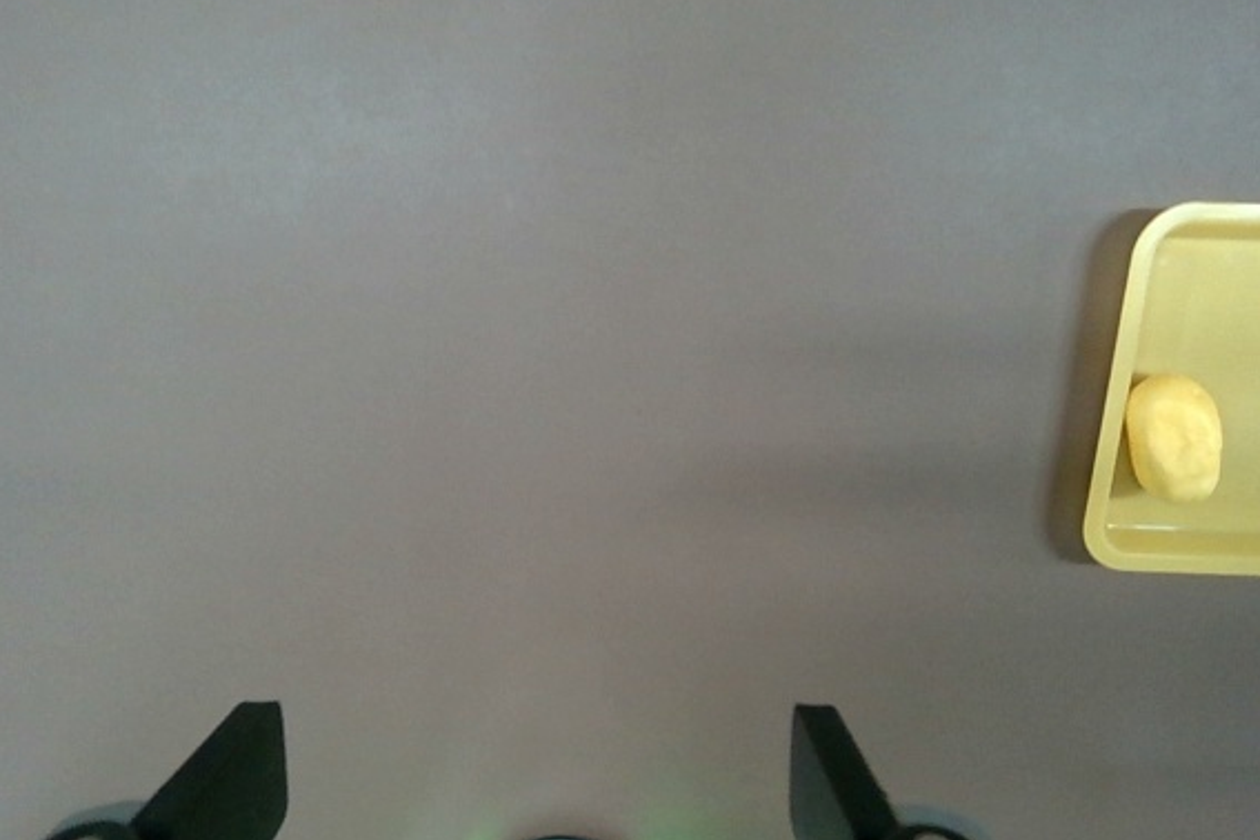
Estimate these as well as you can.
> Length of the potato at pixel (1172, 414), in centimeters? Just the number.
8.9
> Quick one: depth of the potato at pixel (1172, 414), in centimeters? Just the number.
60.4
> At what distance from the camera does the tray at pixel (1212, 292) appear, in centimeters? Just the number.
59.7
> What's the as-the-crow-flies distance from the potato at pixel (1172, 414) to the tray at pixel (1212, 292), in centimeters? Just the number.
8.9
